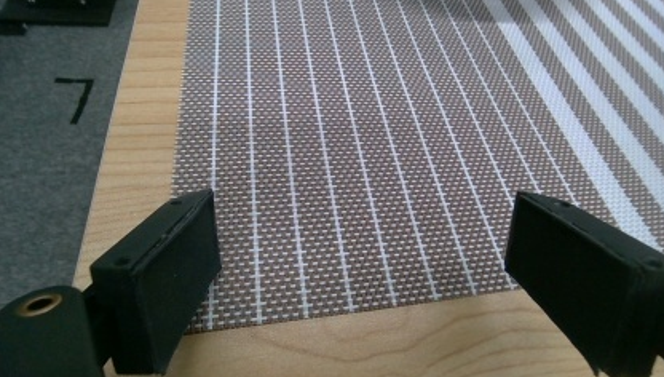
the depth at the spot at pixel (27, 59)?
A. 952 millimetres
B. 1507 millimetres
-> A.
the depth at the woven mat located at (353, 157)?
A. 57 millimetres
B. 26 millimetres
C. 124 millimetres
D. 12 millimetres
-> C.
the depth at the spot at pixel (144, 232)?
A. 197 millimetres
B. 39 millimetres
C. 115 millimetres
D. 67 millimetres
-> D.
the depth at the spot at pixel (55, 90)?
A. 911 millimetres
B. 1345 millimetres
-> A.
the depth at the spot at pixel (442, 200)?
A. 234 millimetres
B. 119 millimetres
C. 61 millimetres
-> B.
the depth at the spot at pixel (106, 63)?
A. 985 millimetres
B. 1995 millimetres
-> A.
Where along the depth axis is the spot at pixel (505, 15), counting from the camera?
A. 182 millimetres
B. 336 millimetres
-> A.
